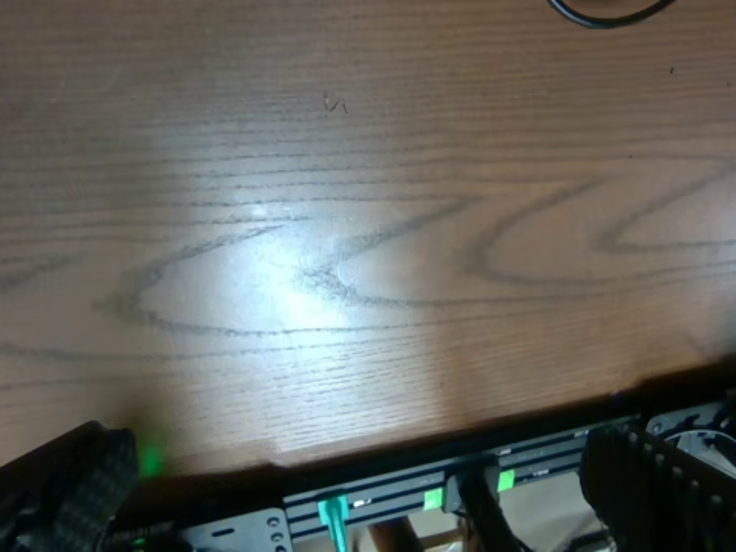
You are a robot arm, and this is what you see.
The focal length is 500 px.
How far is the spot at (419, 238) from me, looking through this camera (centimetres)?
It's roughly 29.6 centimetres from the lens.
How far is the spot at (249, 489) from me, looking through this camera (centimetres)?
It's roughly 36.6 centimetres from the lens.
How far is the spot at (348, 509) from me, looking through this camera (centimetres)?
It's roughly 38.1 centimetres from the lens.
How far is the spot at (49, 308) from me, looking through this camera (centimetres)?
It's roughly 26.1 centimetres from the lens.
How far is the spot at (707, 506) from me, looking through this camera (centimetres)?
It's roughly 6.6 centimetres from the lens.
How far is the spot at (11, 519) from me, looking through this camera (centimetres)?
It's roughly 6.2 centimetres from the lens.
